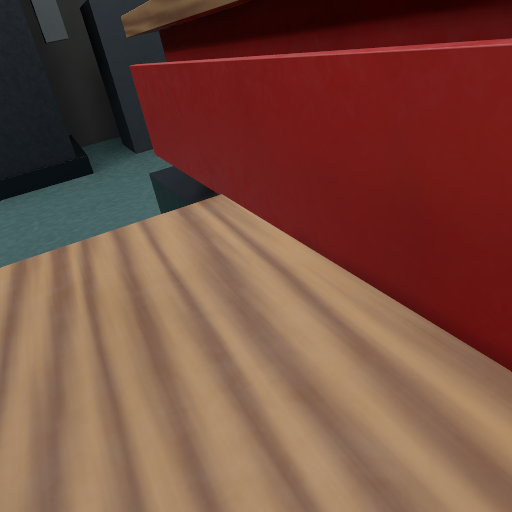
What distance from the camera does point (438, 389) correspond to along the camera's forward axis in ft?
1.081

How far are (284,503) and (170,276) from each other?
33.7cm

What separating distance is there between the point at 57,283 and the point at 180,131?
96.3cm

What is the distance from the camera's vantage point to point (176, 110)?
4.715 feet

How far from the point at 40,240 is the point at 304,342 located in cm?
314.4

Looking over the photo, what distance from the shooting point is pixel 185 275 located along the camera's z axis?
1.845 ft

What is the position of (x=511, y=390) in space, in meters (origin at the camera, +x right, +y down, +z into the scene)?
(0.169, 0.089, 0.316)

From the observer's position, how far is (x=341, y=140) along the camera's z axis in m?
0.683

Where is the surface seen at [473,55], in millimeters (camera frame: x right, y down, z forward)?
(198, -183, 437)

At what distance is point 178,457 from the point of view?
1.051ft

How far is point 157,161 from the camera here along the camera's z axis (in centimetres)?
461.3

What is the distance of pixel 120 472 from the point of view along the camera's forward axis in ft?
1.045

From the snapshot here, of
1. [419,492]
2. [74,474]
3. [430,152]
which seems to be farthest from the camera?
[430,152]

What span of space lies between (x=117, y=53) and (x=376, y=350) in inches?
198.84

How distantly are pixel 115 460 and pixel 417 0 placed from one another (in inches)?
27.23

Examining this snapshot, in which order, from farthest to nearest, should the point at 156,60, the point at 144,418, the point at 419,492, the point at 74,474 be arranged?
the point at 156,60
the point at 144,418
the point at 74,474
the point at 419,492

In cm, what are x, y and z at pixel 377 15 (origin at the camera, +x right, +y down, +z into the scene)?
(19.3, -38.1, 75.9)

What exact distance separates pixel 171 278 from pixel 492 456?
38.2 centimetres

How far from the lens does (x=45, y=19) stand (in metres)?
4.276

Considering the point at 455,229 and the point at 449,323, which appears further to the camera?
the point at 449,323

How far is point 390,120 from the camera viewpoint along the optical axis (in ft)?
1.877

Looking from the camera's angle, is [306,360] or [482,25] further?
[482,25]
